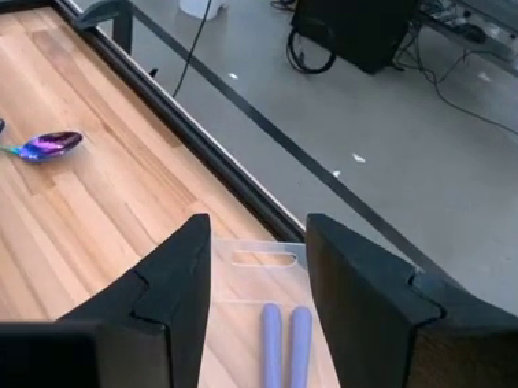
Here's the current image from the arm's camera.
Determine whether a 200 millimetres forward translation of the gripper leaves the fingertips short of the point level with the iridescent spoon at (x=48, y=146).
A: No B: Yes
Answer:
B
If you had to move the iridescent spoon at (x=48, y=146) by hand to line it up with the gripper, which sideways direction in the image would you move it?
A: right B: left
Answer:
A
